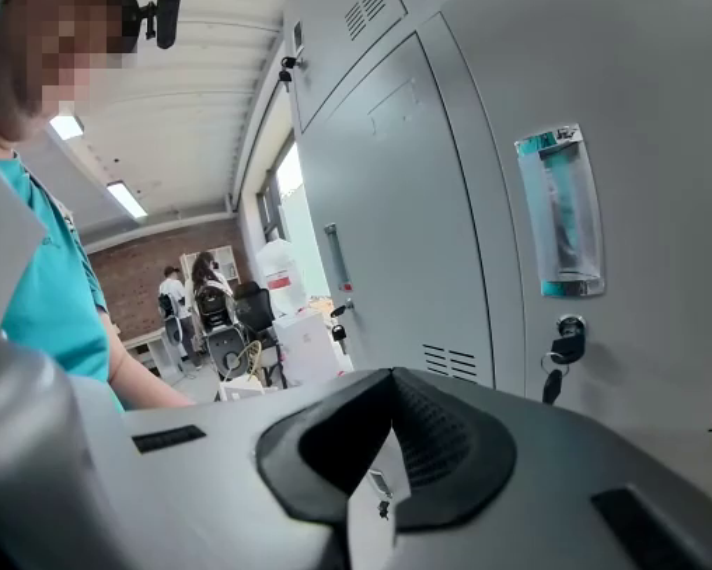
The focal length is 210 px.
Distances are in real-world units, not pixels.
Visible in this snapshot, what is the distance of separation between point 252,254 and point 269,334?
195.8 cm

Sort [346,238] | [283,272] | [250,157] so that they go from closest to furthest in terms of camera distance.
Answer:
[346,238] → [283,272] → [250,157]

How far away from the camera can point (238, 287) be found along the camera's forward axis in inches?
105.57

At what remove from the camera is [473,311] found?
167mm

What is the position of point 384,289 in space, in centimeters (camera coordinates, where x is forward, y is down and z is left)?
(26.0, 0.5, -3.5)

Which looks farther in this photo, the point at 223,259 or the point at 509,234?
the point at 223,259

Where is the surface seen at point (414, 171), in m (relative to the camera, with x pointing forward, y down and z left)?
(0.171, -0.104, -0.051)

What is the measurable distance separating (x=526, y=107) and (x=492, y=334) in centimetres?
17.6

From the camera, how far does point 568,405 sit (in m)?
0.110

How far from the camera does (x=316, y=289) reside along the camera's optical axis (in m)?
2.630

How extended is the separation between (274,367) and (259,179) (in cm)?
274.6

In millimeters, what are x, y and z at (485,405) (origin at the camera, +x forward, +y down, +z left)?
(65, 47, -47)

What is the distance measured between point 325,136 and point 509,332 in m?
0.331

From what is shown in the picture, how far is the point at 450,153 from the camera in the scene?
0.137 m

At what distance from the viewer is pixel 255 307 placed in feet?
8.799

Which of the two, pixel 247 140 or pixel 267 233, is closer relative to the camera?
pixel 247 140

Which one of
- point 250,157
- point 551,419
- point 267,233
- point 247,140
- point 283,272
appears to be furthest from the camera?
point 267,233

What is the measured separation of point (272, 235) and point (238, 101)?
6.843 ft

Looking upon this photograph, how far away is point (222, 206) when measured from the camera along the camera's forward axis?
380.4cm

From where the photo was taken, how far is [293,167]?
2.231m

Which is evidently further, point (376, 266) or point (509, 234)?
point (376, 266)

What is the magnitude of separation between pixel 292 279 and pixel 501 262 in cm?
135.3

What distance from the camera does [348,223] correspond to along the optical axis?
28.1cm
